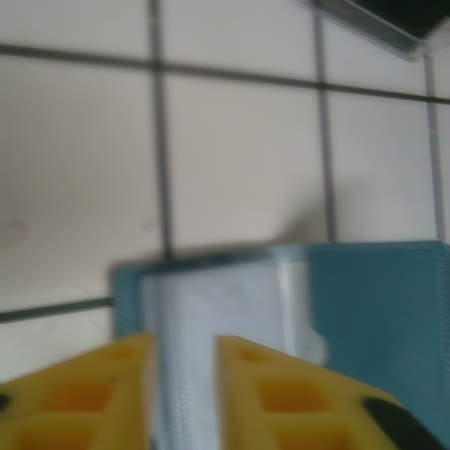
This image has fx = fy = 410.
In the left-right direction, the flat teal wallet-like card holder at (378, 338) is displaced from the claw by 0.087 m right.
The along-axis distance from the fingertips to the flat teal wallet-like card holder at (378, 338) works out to 0.067 m.
